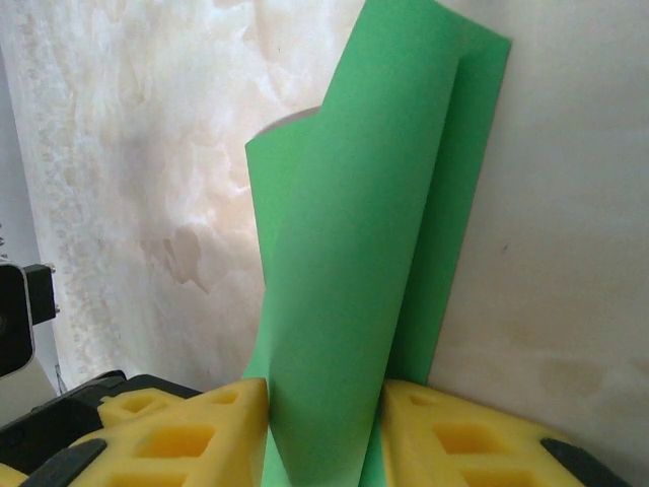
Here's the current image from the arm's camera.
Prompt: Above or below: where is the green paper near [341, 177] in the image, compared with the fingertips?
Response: above

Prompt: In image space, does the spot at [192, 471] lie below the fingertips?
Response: yes

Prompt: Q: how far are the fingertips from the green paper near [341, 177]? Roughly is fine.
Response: 0.05 metres

